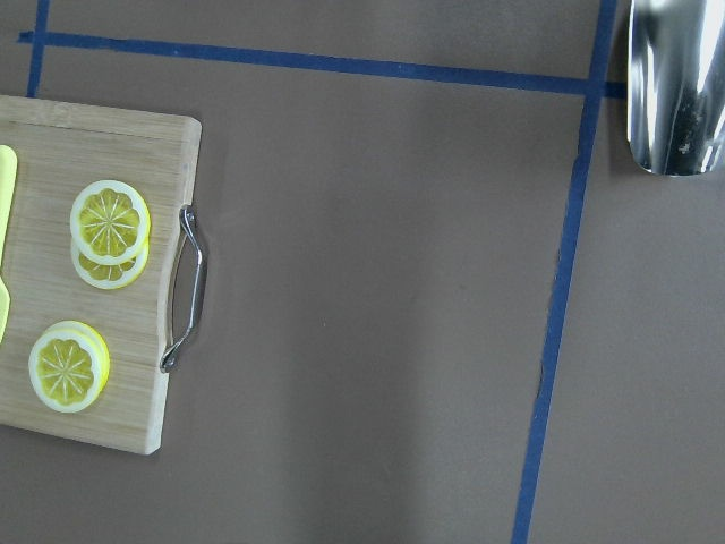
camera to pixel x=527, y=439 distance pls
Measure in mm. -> 361 millimeters
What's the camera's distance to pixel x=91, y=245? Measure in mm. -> 376 millimeters
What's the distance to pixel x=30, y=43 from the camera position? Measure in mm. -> 401 millimeters
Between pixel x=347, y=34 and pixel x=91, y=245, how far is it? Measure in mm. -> 236 millimeters
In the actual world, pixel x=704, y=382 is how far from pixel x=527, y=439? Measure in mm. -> 120 millimeters
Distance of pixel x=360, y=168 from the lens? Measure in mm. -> 369 millimeters
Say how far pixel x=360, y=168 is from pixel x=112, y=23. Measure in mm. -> 218 millimeters
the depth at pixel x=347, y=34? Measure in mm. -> 366 millimeters
